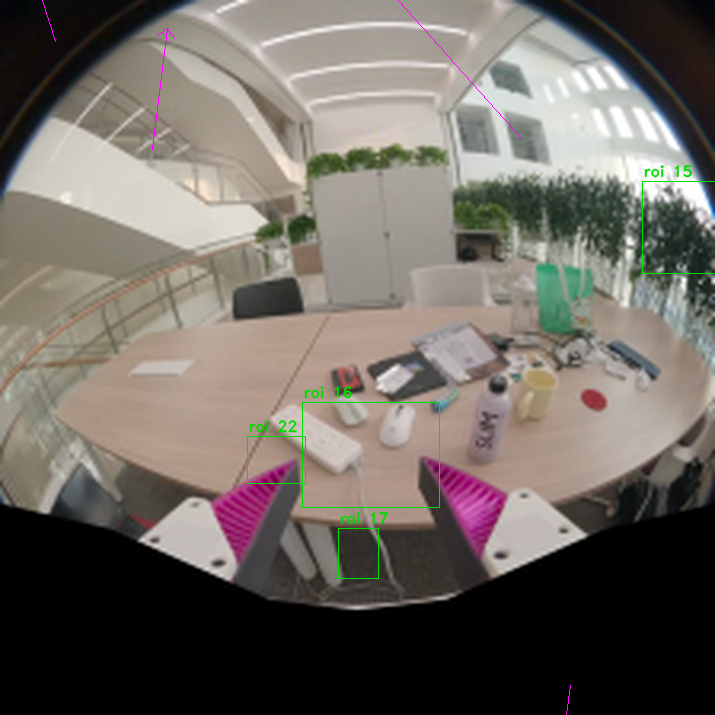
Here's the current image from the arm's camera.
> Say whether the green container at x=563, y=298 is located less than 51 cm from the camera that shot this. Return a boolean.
false
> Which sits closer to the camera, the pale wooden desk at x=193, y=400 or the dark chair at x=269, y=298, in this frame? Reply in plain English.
The pale wooden desk is in front.
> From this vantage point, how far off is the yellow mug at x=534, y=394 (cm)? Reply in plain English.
It's roughly 51.5 cm from the lens.
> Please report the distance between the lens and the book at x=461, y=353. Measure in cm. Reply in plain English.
The book at x=461, y=353 sits about 80.7 cm away.
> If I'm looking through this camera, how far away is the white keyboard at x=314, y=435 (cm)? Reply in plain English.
55.8 cm or so.
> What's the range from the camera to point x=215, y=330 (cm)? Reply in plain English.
Approximately 135.2 cm.
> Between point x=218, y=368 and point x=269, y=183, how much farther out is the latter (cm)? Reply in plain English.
It's 492.6 cm farther away.
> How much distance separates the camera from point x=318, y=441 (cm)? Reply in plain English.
Close to 54.0 cm.
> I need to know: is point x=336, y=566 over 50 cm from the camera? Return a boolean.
true
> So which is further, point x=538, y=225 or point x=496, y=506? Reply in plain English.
Point x=538, y=225 is further away.
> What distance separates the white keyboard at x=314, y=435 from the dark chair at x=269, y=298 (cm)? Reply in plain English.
I'd say 131.1 cm.
